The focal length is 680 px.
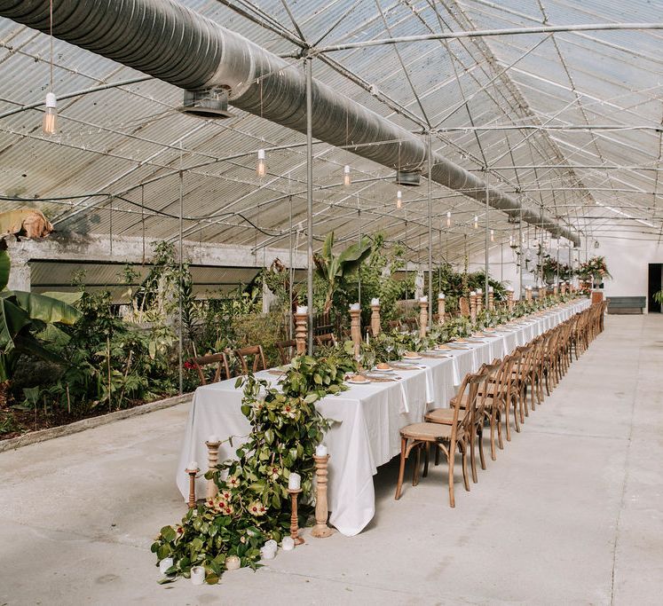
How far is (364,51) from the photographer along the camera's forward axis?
345 inches

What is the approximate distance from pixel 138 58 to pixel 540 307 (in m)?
10.4

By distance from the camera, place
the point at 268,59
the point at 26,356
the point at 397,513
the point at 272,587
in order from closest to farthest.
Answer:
the point at 272,587
the point at 397,513
the point at 268,59
the point at 26,356

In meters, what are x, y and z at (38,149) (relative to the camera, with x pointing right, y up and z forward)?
(-3.51, 1.84, 8.18)

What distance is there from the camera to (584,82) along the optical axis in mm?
10172

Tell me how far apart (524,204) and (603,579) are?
59.5 ft

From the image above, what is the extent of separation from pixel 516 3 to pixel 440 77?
7.98ft

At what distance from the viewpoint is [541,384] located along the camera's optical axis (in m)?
8.12

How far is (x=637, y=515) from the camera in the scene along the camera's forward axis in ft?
12.9

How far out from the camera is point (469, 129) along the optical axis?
377 inches

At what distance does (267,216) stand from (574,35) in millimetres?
7757

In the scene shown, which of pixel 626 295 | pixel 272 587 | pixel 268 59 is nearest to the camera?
pixel 272 587

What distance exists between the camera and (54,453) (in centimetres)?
542

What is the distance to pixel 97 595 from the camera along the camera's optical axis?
292 cm

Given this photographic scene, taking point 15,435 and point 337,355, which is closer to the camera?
point 337,355

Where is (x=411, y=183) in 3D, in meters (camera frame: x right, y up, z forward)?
(1.17, 1.75, 9.95)

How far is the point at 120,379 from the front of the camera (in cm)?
701

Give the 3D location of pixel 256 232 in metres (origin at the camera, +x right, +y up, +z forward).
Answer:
(-1.69, 1.59, 15.28)

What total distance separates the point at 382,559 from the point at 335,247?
1712cm

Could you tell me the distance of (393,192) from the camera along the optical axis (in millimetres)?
16812

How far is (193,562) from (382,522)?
114cm

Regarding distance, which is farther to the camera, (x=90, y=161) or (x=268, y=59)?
(x=90, y=161)

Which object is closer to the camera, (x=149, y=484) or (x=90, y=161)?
(x=149, y=484)
